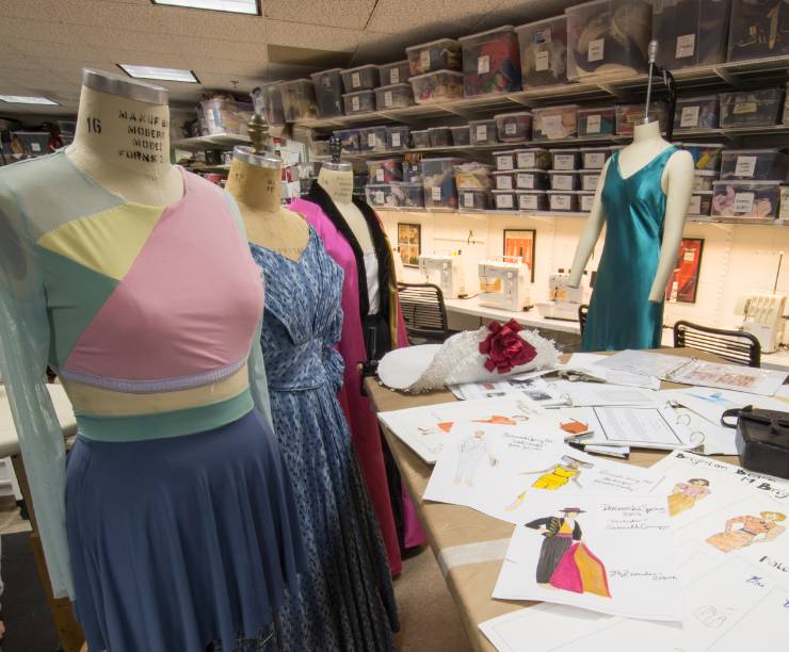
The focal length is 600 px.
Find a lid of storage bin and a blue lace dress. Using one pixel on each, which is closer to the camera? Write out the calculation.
Lid of storage bin: pixel (488, 32), depth: about 293.7 cm
Blue lace dress: pixel (321, 463), depth: about 159.4 cm
Depths: 159.4 < 293.7
Closer: blue lace dress
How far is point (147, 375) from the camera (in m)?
1.141
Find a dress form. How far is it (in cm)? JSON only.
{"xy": [674, 202], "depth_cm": 222.0}
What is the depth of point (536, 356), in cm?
170.6
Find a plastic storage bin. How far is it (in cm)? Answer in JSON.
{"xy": [543, 52], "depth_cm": 279.6}
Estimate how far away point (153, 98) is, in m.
1.164
